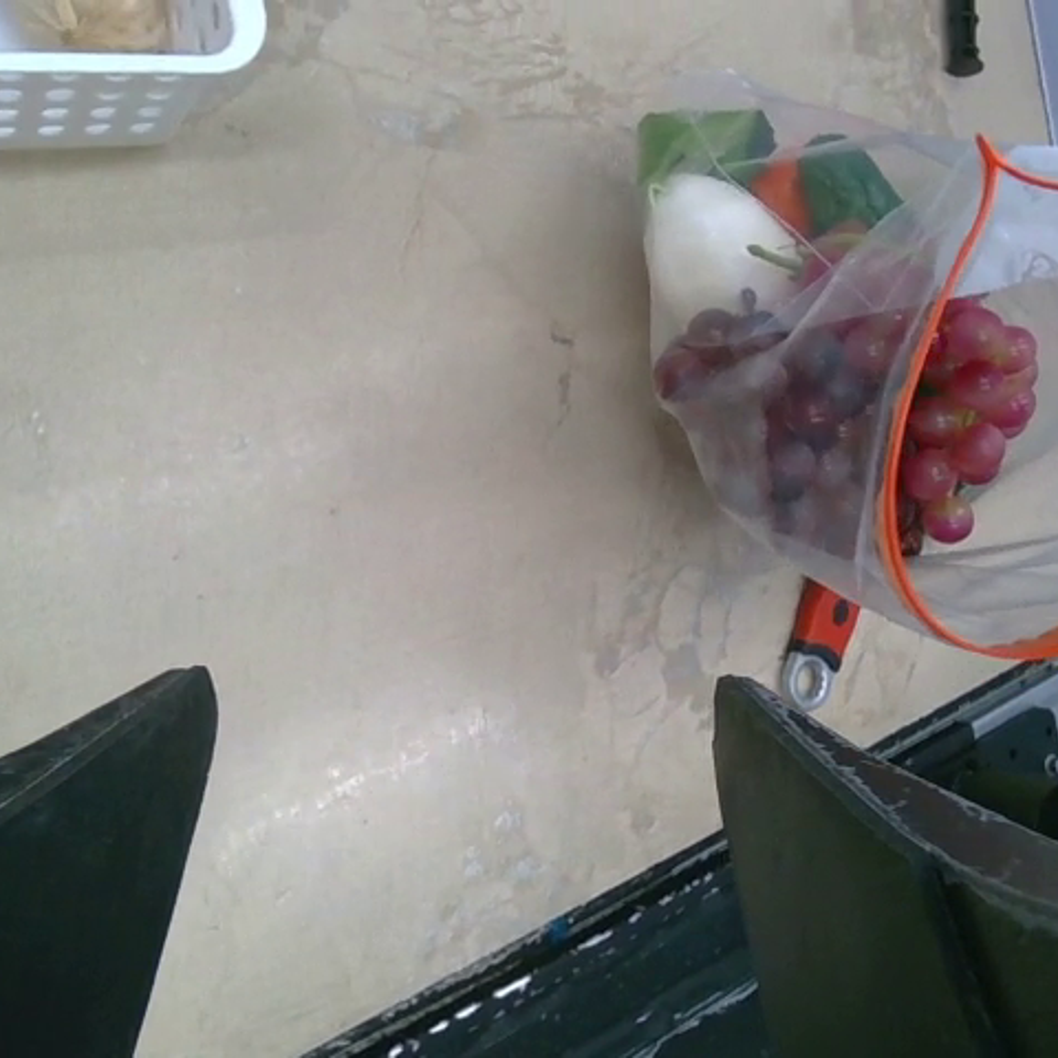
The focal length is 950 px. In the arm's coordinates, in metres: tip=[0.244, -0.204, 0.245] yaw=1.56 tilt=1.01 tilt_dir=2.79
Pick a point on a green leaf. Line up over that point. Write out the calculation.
Green leaf: at (693, 142)
Going straight down, the gripper lands at: (182, 643)
Gap right in the image: about 0.182 m
Gap up in the image: about 0.207 m
Image right, in the arm's axes = (cos(yaw), sin(yaw)) = (cos(1.56), sin(1.56)) = (0.011, 1.000)
Image up, in the arm's axes = (-sin(yaw), cos(yaw)) = (-1.000, 0.011)
Move = gap right * image right + gap up * image up = 0.182 * (0.011, 1.000) + 0.207 * (-1.000, 0.011) = (-0.205, 0.184) m
New position = tip + move = (0.244, -0.204) + (-0.205, 0.184) = (0.039, -0.020) m
Length of the move = sqrt((-0.205)^2 + 0.184^2) = 0.275 m
Lined up to begin with (within 0.02 m)? 0.275 >= 0.02, so no
